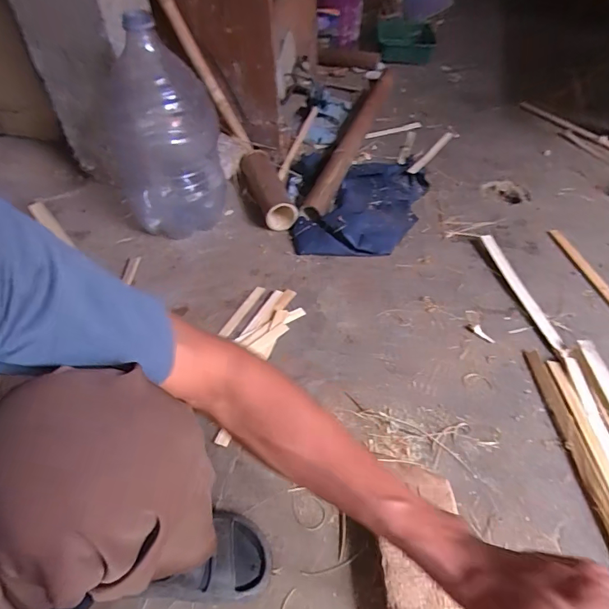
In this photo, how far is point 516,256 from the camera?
1.020 metres

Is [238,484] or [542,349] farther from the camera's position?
[542,349]

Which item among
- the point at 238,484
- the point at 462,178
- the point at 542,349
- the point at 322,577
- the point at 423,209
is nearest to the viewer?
the point at 322,577

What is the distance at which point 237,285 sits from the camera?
1.012 meters

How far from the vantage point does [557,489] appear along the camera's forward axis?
0.671 metres

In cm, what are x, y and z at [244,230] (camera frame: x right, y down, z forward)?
(-16.1, -19.8, 114.4)

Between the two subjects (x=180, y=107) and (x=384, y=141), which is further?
(x=384, y=141)

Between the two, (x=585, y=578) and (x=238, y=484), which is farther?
(x=238, y=484)

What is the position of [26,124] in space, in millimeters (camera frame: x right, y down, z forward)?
(-868, -560, 1326)

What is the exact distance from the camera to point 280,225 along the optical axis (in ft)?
3.712

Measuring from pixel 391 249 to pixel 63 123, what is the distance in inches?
37.17

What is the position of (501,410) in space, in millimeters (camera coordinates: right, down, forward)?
(352, 189, 761)

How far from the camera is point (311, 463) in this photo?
33.3cm

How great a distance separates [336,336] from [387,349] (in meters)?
0.107

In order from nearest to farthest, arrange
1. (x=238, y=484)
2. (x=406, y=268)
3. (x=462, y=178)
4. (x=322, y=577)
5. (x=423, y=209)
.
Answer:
(x=322, y=577) < (x=238, y=484) < (x=406, y=268) < (x=423, y=209) < (x=462, y=178)

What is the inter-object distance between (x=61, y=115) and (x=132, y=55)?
351 millimetres

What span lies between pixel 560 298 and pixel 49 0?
1307 mm

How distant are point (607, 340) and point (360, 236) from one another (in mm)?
569

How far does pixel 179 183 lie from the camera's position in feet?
3.549

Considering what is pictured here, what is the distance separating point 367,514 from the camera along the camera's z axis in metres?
0.320

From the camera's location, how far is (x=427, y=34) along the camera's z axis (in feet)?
7.082

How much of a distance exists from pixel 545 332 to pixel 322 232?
0.537m

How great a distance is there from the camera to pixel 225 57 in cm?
126.0
